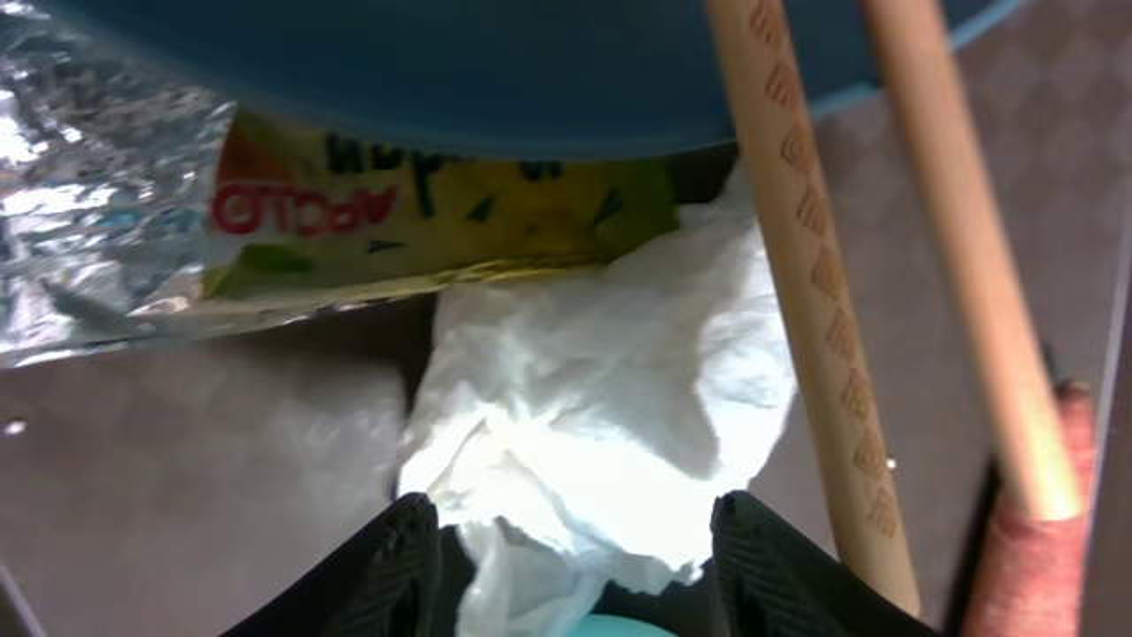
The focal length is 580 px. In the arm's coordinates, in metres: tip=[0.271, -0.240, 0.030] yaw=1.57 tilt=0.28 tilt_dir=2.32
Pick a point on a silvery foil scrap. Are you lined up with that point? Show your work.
Silvery foil scrap: pixel (112, 131)
Where the gripper would land: (547, 470)
Gap right in the picture ~ -0.066 m
Gap up in the picture ~ 0.062 m
Picture right, in the arm's axes = (cos(yaw), sin(yaw)) = (cos(1.57), sin(1.57)) = (0.001, 1.000)
Picture up, in the arm's axes = (-sin(yaw), cos(yaw)) = (-1.000, 0.001)
Move = gap right * picture right + gap up * picture up = -0.066 * (0.001, 1.000) + 0.062 * (-1.000, 0.001) = (-0.062, -0.066) m
Target = tip + move = (0.271, -0.240) + (-0.062, -0.066) = (0.209, -0.306) m
Distance to move = sqrt((-0.062)**2 + (-0.066)**2) = 0.091 m
Lined up (within 0.02 m)? 0.091 >= 0.02, so no
